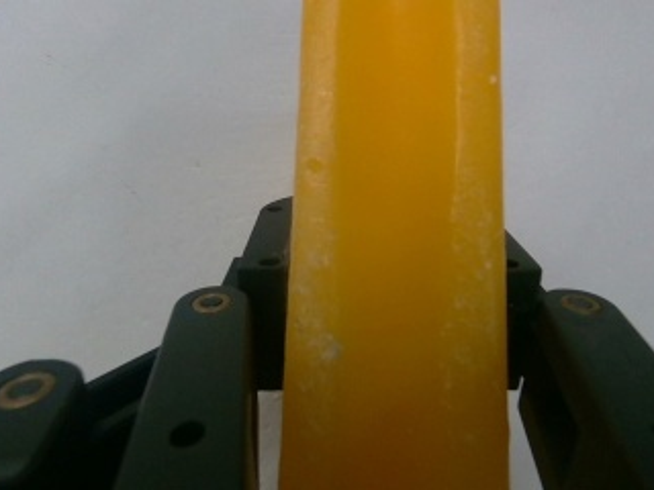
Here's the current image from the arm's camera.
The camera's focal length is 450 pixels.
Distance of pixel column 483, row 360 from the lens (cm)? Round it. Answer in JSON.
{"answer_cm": 7}
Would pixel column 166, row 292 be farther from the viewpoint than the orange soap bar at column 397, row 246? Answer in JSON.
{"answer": true}
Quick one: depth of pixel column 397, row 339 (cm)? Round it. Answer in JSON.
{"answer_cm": 7}
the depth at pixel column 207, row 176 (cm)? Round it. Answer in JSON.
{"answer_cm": 13}
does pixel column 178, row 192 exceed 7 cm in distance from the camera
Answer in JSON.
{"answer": true}
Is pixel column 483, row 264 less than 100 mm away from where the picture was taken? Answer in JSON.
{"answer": true}
